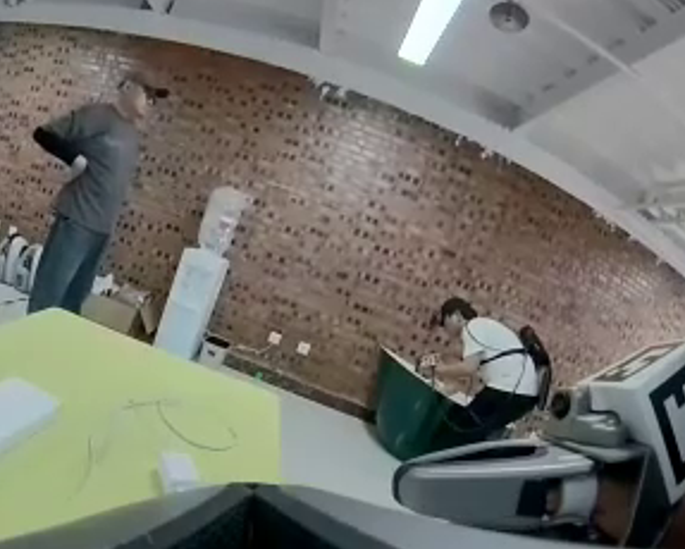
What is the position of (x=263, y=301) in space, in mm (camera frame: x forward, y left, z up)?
(2816, 620, -215)

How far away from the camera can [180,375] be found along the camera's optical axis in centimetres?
68.8

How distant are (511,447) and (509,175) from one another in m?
3.25

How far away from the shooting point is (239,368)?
9.078 feet

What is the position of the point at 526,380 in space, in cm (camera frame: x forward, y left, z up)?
(190.4, -101.9, -55.2)

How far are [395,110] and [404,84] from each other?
248mm

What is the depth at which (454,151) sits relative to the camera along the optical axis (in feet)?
9.74

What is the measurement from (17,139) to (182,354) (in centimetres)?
264.1

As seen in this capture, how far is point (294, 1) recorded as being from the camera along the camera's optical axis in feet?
8.36

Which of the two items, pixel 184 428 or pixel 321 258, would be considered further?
pixel 321 258

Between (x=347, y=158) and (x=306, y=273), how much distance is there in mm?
961

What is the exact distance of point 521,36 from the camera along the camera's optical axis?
220.6 centimetres

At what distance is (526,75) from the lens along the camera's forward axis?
2590 millimetres

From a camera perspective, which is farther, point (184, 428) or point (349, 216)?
point (349, 216)

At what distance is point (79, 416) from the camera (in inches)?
15.84

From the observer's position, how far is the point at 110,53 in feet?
8.29

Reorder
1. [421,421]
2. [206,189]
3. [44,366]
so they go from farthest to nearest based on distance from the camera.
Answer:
1. [206,189]
2. [421,421]
3. [44,366]

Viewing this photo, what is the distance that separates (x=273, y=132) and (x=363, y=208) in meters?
0.94

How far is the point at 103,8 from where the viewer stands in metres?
2.46

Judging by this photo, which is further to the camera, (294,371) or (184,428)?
(294,371)

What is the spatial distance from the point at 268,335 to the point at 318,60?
2282 mm

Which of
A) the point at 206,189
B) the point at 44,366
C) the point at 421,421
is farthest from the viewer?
the point at 206,189

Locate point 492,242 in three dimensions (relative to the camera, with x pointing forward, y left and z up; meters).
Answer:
(3.042, -1.253, 0.274)
